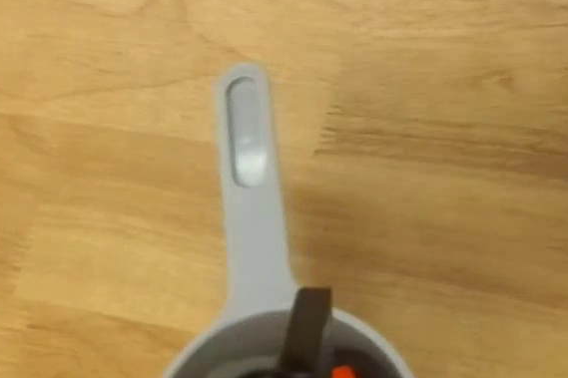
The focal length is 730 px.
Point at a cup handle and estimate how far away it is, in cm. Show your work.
Pixel: (260, 273)
Endpoints: (221, 191), (279, 188)
Apparent size = √((279 − 221)² + (191 − 188)²) = 58 px
Physical size ≈ 1.8 cm
Distance from the camera = focal length × physical size ÷ apparent size = 730 × 1.8 ÷ 58 = 22.7 cm
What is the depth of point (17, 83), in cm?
32.3
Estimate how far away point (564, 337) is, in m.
0.258
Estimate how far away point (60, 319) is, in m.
0.288
